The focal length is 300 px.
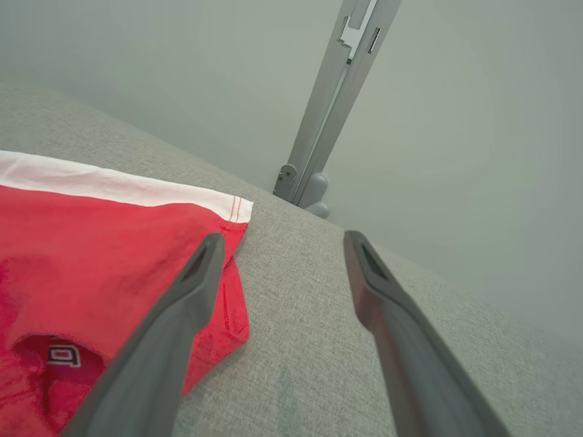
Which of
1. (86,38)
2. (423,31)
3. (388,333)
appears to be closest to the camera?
(388,333)

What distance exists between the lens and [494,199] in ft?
1.587

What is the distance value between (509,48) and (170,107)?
545 mm

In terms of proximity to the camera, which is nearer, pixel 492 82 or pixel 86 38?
pixel 492 82

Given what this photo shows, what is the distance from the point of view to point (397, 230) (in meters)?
0.576

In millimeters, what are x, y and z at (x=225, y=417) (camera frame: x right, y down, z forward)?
(-32, 97, 142)

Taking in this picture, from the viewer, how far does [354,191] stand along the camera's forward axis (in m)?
0.562

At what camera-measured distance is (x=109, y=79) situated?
1.886ft

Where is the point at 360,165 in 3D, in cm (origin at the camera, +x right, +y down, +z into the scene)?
(12.0, -9.2, 53.2)

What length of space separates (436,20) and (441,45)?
30mm

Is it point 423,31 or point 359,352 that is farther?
point 423,31

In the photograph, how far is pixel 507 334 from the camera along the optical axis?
262mm

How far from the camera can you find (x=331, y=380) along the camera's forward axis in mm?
174

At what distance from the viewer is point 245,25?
0.455 meters

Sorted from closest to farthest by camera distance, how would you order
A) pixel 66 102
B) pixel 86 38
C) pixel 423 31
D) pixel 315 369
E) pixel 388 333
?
pixel 388 333 → pixel 315 369 → pixel 66 102 → pixel 423 31 → pixel 86 38

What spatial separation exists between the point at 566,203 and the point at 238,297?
0.511 m

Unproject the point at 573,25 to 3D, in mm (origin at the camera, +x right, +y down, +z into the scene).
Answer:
(320, -219, 337)

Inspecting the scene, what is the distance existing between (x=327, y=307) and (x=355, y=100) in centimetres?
37.3

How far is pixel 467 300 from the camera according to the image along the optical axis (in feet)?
0.926

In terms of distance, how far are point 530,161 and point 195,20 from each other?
55.1 centimetres

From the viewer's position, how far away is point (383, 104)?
46.6 centimetres

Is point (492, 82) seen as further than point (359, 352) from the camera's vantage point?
Yes
